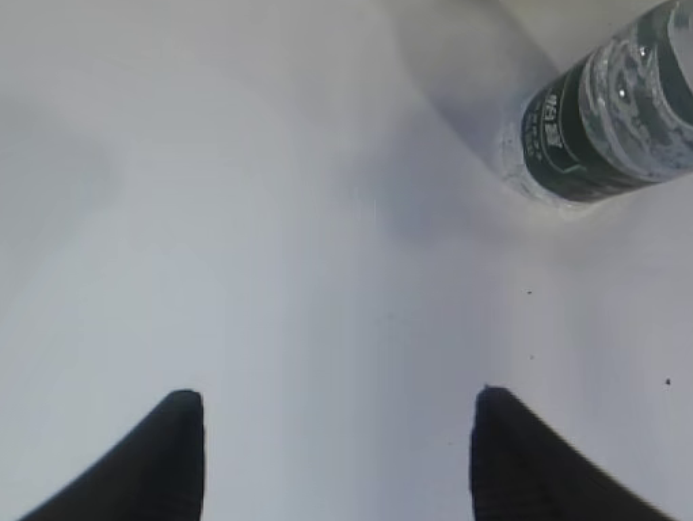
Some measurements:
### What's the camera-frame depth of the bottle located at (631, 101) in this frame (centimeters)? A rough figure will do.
23 centimeters.

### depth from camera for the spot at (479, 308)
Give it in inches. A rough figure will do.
13 inches.

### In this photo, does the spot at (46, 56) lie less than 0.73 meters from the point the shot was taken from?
Yes.

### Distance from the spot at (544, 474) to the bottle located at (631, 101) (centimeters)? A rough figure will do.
18 centimeters.

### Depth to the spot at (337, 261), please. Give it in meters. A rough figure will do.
0.32 meters.

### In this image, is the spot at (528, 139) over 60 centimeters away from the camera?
No.

